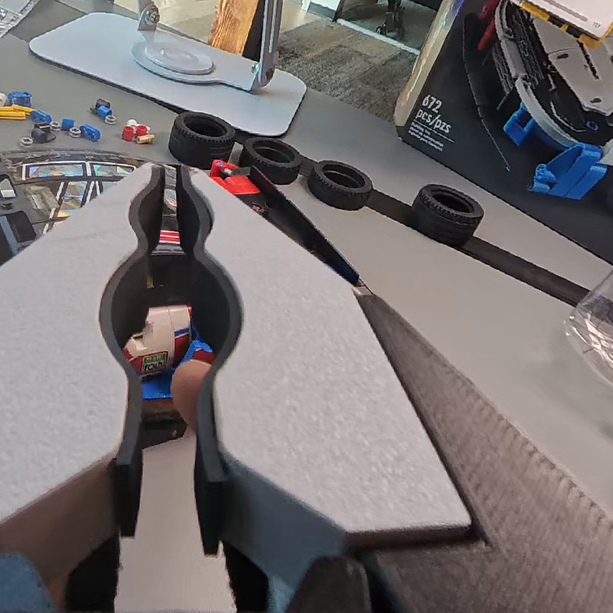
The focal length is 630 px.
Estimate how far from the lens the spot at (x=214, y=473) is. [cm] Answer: 7.5 cm
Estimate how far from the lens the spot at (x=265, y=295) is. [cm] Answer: 9.6 cm
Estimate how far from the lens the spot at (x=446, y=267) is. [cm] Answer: 41.5 cm
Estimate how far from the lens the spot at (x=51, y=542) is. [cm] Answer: 6.7 cm
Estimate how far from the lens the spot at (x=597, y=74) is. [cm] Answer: 45.9 cm
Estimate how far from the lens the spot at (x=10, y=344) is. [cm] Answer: 8.0 cm
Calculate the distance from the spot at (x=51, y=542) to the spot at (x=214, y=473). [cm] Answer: 1.9 cm
